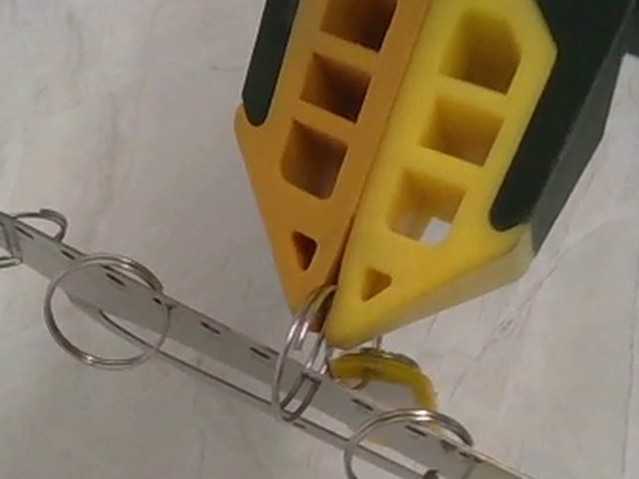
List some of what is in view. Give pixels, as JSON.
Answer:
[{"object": "keyring", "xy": [151, 282]}]

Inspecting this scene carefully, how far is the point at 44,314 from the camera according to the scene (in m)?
0.380

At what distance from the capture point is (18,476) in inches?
13.20

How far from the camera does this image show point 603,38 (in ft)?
0.329

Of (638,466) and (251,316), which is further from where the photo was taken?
(251,316)

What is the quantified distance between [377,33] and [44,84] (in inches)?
16.12

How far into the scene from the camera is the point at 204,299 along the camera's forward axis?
365 millimetres

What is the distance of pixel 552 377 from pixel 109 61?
33.4cm

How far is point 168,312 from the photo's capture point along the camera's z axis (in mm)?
133

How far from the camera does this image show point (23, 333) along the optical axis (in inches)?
14.93

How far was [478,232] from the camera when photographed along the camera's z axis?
0.110 meters

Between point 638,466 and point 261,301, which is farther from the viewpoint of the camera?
point 261,301

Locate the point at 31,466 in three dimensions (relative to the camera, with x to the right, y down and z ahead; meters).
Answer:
(-0.134, 0.106, 0.337)

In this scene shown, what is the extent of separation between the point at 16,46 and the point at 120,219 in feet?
0.623

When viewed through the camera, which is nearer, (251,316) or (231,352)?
(231,352)

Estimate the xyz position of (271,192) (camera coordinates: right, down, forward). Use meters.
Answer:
(-0.008, -0.007, 0.123)

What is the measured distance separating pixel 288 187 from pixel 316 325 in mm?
23

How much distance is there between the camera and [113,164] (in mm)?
429
